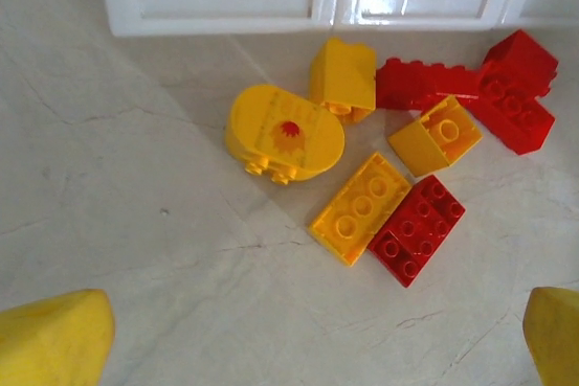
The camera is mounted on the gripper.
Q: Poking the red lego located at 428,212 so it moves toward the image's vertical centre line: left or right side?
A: Right.
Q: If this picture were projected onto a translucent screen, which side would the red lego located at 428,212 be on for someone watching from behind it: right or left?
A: Left.
